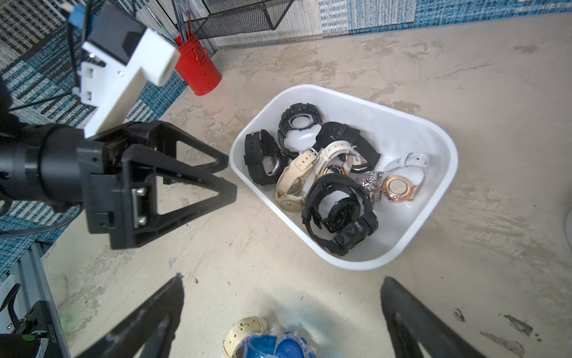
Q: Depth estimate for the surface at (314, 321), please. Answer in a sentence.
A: I'd say 211 mm.
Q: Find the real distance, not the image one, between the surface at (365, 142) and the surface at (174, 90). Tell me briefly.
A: approx 691 mm
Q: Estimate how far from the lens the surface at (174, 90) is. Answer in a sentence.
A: I'd estimate 694 mm.
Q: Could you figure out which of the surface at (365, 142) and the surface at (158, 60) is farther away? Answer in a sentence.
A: The surface at (365, 142) is deeper.
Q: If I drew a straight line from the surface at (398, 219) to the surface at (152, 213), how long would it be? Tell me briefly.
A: roughly 244 mm
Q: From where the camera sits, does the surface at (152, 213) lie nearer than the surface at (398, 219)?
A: yes
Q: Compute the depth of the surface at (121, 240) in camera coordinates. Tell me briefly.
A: Approximately 146 mm.
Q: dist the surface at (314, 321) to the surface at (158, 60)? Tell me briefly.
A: Straight line: 265 mm.
